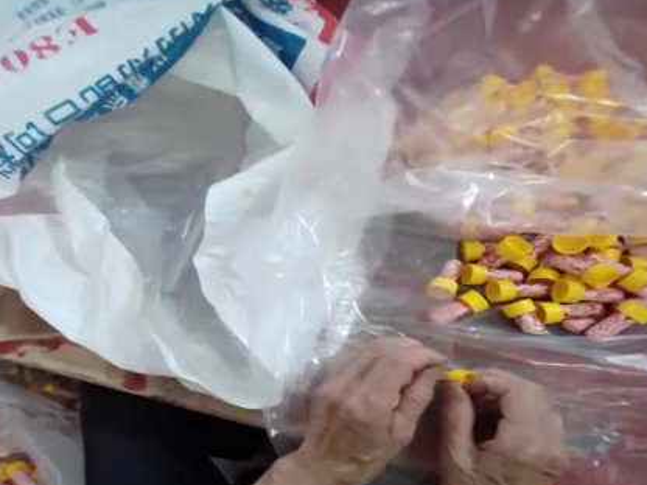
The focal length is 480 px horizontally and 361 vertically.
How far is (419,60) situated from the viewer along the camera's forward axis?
0.501 meters

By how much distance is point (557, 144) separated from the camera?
48.1 cm

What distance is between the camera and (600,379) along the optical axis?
1.231ft

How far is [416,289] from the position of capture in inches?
16.93

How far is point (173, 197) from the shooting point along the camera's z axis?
50.5cm

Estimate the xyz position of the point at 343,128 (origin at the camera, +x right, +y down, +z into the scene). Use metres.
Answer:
(0.013, -0.124, 0.442)

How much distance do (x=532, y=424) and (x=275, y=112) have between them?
34.5 cm

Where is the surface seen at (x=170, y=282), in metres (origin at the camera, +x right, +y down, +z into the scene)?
(-0.139, 0.048, 0.421)

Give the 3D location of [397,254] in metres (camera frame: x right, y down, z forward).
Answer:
(0.061, 0.017, 0.431)

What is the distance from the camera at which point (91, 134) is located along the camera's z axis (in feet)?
1.593

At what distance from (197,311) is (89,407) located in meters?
0.196

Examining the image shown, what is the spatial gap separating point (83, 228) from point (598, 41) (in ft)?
1.330

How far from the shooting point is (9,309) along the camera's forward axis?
17.72 inches

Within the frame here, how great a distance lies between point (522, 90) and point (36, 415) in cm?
61.5

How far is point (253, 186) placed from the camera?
1.210ft

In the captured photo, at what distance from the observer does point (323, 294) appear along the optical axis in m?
0.398
